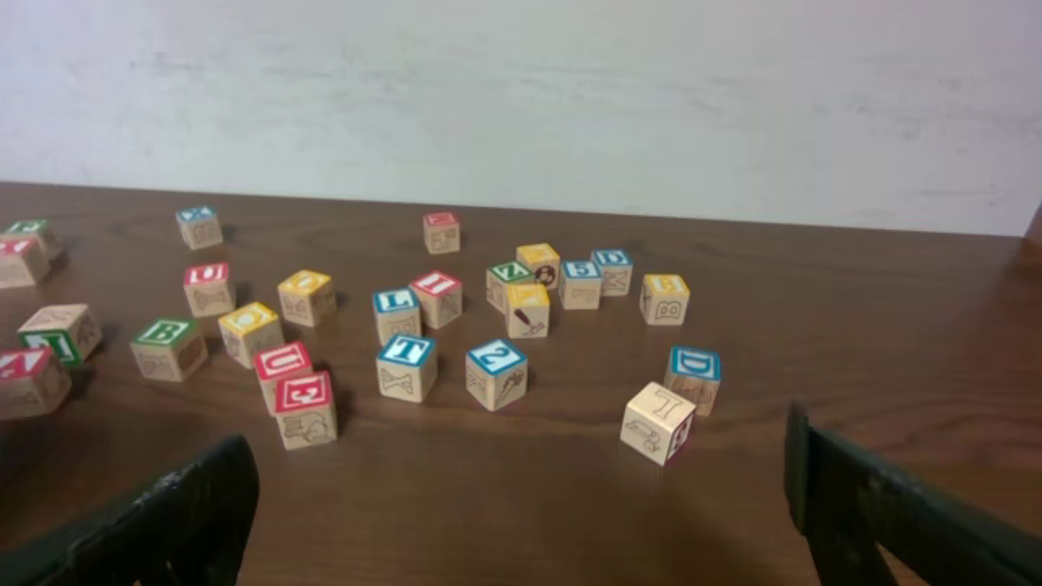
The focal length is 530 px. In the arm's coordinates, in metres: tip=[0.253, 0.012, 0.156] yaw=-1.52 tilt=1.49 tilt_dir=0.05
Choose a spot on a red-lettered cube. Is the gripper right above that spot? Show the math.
Red-lettered cube: pixel (35, 376)
Going straight down, the gripper lands: below the picture
Error right in the picture ≈ -0.285 m
Error up in the picture ≈ 0.179 m
Picture right, in the arm's axes = (cos(yaw), sin(yaw)) = (cos(-1.52), sin(-1.52)) = (0.051, -0.999)
Picture up, in the arm's axes = (-sin(yaw), cos(yaw)) = (0.999, 0.051)
Move = error right · picture right + error up · picture up = -0.285 · (0.051, -0.999) + 0.179 · (0.999, 0.051) = (0.164, 0.294) m
Target = tip + move = (0.253, 0.012) + (0.164, 0.294) = (0.417, 0.306) m
Length of the move = √(0.164² + 0.294²) = 0.337 m
Lined up (within 0.02 m)? 0.337 ≥ 0.02, so no
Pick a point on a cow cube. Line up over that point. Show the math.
Cow cube: pixel (62, 327)
Going straight down, the gripper lands: below the picture
Error right in the picture ≈ -0.301 m
Error up in the picture ≈ 0.224 m
Picture right, in the arm's axes = (cos(yaw), sin(yaw)) = (cos(-1.52), sin(-1.52)) = (0.051, -0.999)
Picture up, in the arm's axes = (-sin(yaw), cos(yaw)) = (0.999, 0.051)
Move = error right · picture right + error up · picture up = -0.301 · (0.051, -0.999) + 0.224 · (0.999, 0.051) = (0.208, 0.312) m
Target = tip + move = (0.253, 0.012) + (0.208, 0.312) = (0.461, 0.324) m
Length of the move = √(0.208² + 0.312²) = 0.375 m
Lined up before the move (within 0.02 m)? 0.375 ≥ 0.02, so no
